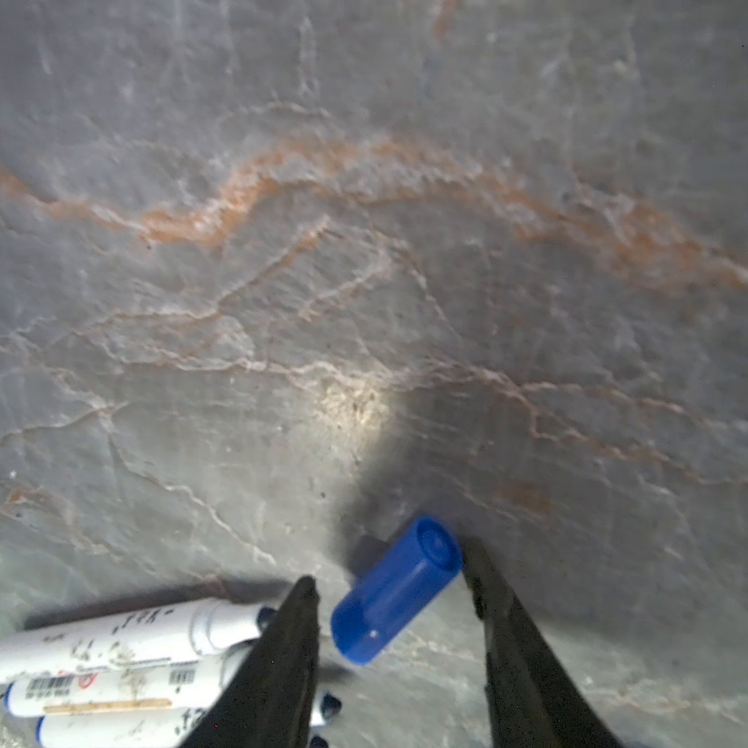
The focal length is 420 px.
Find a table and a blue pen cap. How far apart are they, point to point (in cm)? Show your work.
Table: pixel (378, 259), depth ≈ 7.9 cm
Blue pen cap: pixel (393, 593), depth ≈ 8.7 cm
Difference in the image plane ≈ 6.3 cm
Depth difference = 8.7 - 7.9 = 0.8 cm
Total distance = √(difference in the image plane² + depth difference²) = √(6.3² + 0.8²) = 6.4 cm
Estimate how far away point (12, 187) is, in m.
0.095
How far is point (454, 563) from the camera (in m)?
0.091
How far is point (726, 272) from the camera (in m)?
0.066
